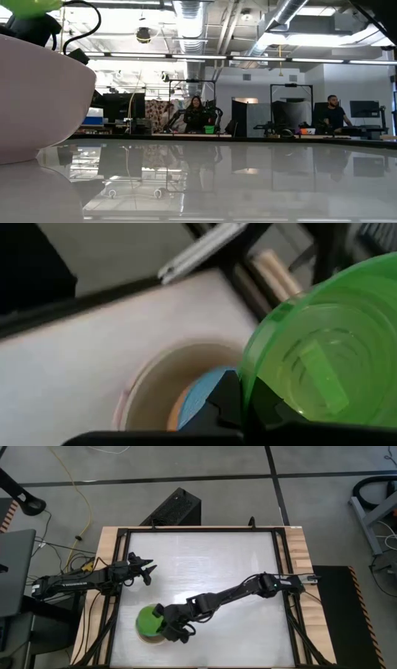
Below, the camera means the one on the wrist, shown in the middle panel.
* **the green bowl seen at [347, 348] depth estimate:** 13.2 cm.
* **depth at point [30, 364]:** 23.7 cm.
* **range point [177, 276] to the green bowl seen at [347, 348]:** 28.7 cm.
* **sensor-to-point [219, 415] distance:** 6.3 cm.
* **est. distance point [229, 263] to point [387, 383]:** 32.4 cm.
